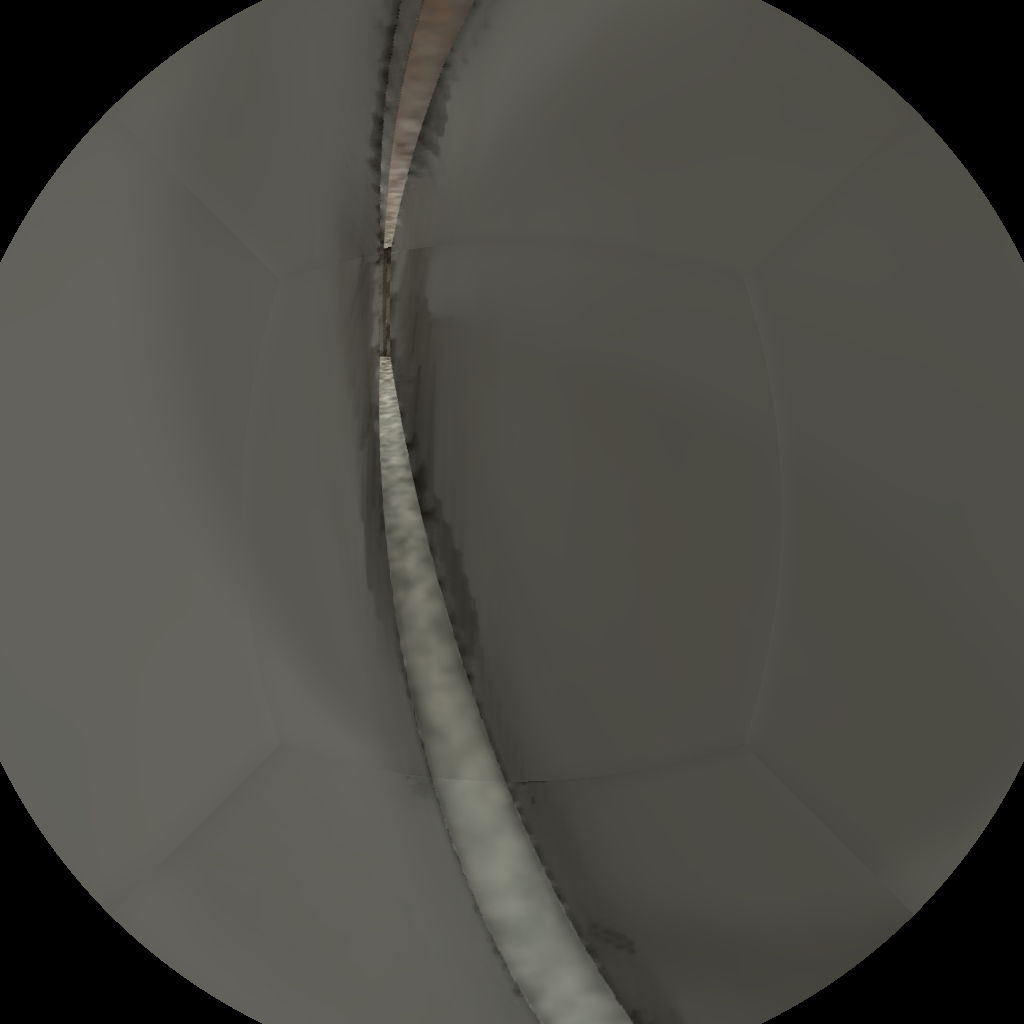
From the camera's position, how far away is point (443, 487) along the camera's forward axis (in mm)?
389

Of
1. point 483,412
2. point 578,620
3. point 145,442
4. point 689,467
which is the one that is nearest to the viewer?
point 145,442

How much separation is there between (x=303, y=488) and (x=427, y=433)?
389 mm

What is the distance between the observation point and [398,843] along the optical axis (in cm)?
8.7

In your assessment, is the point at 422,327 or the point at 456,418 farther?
the point at 422,327

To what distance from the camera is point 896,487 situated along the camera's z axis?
2.5cm

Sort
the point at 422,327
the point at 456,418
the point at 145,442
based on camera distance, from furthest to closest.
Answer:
the point at 422,327 > the point at 456,418 > the point at 145,442

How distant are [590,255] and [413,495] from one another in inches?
32.53

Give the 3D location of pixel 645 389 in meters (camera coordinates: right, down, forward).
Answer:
(0.031, -0.029, 0.072)

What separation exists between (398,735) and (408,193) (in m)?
1.12

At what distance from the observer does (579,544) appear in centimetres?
11.4

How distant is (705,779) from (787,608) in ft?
0.18

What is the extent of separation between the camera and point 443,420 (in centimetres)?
33.4

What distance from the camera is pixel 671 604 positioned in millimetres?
74

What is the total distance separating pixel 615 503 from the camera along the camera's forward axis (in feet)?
0.30

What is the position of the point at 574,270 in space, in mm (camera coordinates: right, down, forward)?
(19, -75, 87)

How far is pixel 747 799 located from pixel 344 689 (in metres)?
0.13

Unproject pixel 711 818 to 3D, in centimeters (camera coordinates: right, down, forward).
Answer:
(5.4, 8.3, 5.5)

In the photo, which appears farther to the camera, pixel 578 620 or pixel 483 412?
pixel 483 412

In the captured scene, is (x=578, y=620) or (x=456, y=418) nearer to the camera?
(x=578, y=620)

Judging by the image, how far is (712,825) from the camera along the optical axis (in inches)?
2.11

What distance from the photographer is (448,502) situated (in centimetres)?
36.8

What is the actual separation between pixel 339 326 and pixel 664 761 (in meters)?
0.30
